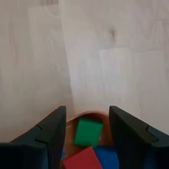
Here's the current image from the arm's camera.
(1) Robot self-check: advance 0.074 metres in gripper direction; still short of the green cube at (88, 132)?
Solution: No.
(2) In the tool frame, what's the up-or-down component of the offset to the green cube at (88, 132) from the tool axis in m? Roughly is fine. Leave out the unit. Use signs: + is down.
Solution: 0.06
